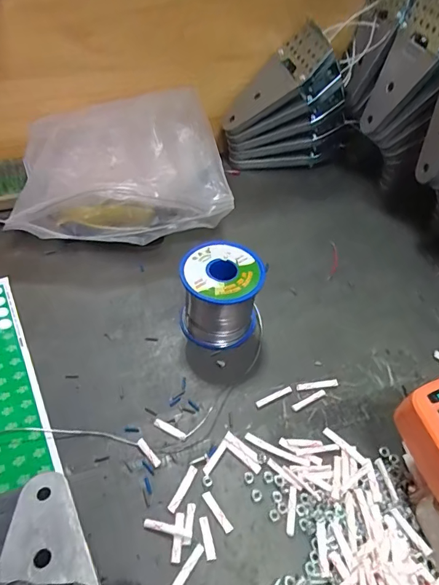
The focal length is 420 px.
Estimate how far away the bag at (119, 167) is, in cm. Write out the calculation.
Opposite edges: (4, 225), (225, 173)
Real size ≈ 23.0 cm
Size in pixels = √((225 - 4)² + (225 - 173)²) = 227 px
Depth = focal length · real size / size in pixels = 420 · 23.0 / 227 = 42.6 cm
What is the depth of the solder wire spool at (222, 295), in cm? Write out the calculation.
Opposite edges: (222, 240), (222, 349)
Real size ≈ 9.1 cm
Size in pixels = 349 - 240 = 109 px
Depth = focal length · real size / size in pixels = 420 · 9.1 / 109 = 35.1 cm
